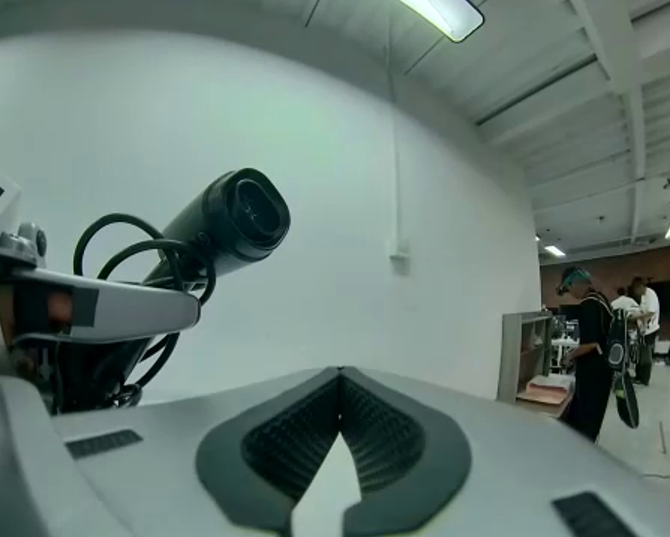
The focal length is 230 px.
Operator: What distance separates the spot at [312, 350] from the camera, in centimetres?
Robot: Around 77.5cm.
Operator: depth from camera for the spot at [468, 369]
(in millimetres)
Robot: Its depth is about 1152mm.
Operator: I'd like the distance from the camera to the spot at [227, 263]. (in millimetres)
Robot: Roughly 162mm from the viewpoint.
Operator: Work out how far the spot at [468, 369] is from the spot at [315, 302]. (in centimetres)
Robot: The distance is about 102.4cm.
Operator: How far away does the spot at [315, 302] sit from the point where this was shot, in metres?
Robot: It's roughly 0.798m from the lens.
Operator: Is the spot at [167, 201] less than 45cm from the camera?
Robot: no
